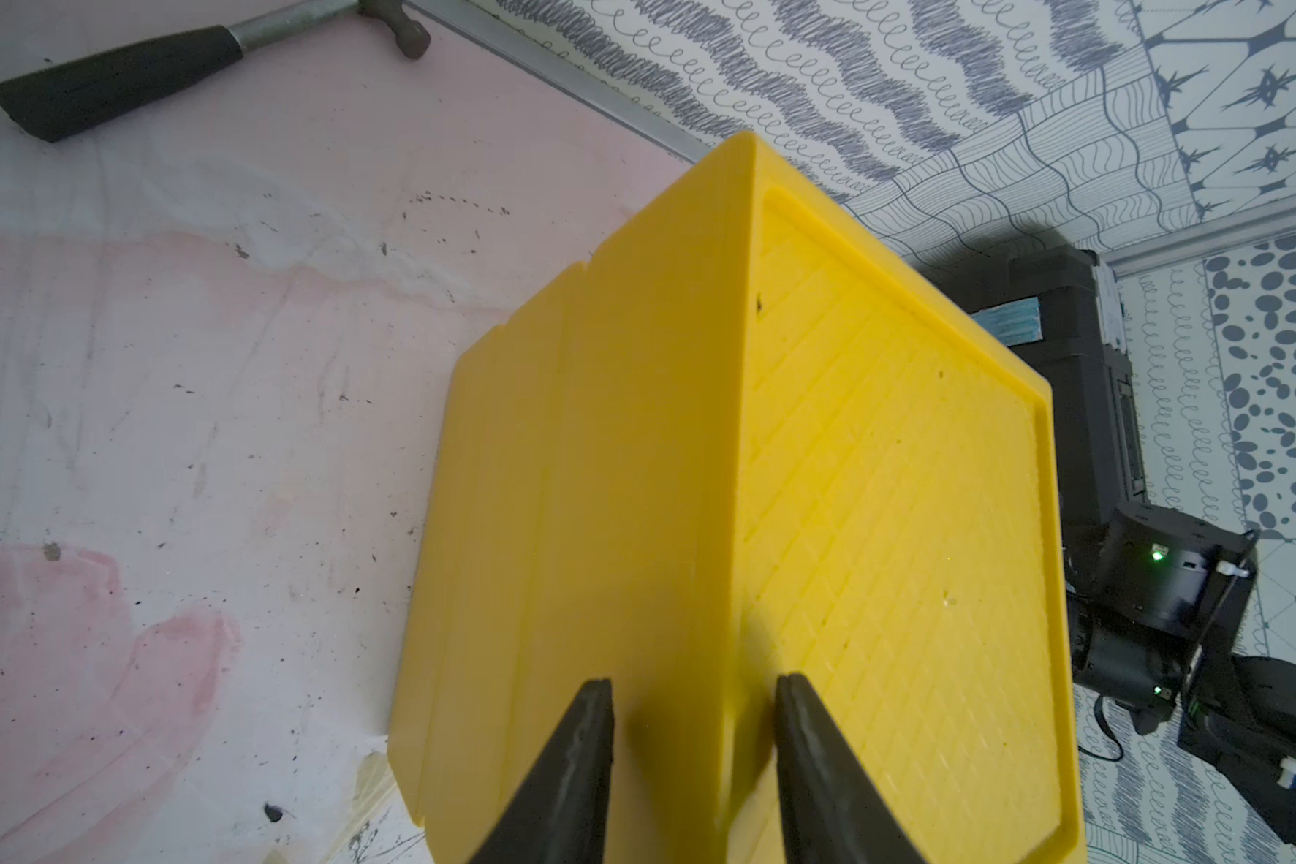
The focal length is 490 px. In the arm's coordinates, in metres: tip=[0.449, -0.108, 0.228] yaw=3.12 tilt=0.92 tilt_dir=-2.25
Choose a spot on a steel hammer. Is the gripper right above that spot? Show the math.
Steel hammer: pixel (148, 62)
Where the gripper would land: (695, 707)
Gap right in the picture ≈ -0.137 m
Gap up in the picture ≈ 0.211 m
Picture right, in the arm's axes = (cos(yaw), sin(yaw)) = (cos(3.12), sin(3.12)) = (-1.000, 0.022)
Picture up, in the arm's axes = (-sin(yaw), cos(yaw)) = (-0.022, -1.000)
Move = gap right * picture right + gap up * picture up = -0.137 * (-1.000, 0.022) + 0.211 * (-0.022, -1.000) = (0.132, -0.214) m
Goal = tip + move = (0.449, -0.108) + (0.132, -0.214) = (0.581, -0.322) m
Length of the move = sqrt(0.132^2 + (-0.214)^2) = 0.251 m
Lined up (within 0.02 m)? 0.251 >= 0.02, so no
